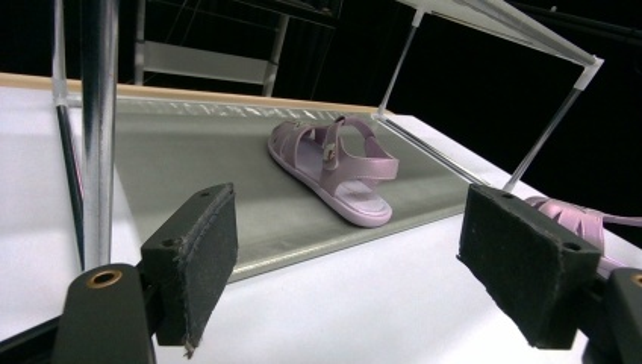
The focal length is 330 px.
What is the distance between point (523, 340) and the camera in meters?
0.242

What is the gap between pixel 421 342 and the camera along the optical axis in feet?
0.702

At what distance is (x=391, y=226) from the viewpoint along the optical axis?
1.007 feet

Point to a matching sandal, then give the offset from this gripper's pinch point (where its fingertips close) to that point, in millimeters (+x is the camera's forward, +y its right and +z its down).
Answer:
(333, 166), offset (173, 2, -22)

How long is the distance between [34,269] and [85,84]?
0.423 ft

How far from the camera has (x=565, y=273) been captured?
0.065 meters

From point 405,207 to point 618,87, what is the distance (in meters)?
1.186

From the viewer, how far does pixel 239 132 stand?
1.266 feet

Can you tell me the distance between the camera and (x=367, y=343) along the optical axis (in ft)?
0.661

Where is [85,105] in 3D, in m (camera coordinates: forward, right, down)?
(0.111, -0.080, -0.026)

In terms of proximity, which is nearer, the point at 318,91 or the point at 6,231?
the point at 6,231

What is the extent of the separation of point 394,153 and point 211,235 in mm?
420

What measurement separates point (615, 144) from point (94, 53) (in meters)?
1.446

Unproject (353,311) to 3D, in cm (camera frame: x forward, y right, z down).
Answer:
(21.9, 2.2, 8.6)

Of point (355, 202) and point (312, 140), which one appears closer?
point (355, 202)

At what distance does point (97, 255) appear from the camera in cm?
14.1

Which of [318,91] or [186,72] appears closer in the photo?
[186,72]

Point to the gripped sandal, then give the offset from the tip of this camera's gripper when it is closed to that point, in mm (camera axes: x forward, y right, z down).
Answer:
[568, 217], offset (193, 224, 26)

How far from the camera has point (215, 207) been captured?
0.087 metres
